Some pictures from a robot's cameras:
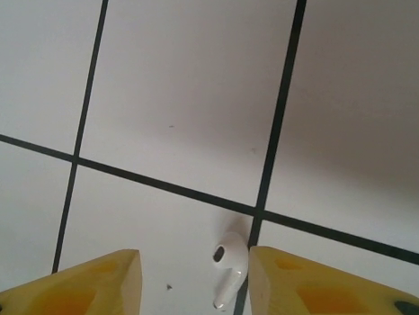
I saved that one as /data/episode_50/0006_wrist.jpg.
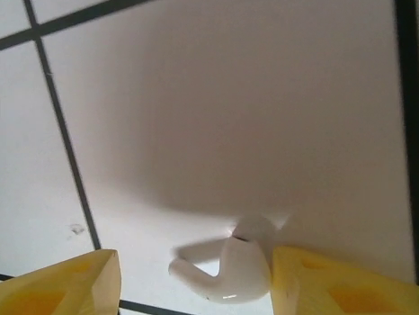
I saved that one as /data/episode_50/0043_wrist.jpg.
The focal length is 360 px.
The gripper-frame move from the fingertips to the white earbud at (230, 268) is 0.010 m right, 0.002 m down and 0.001 m forward.
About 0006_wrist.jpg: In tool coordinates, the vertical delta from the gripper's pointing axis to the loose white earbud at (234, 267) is 0.041 m down.
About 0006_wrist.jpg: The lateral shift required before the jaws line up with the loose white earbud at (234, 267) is 0.017 m right.
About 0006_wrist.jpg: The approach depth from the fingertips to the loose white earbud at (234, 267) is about 0.038 m.
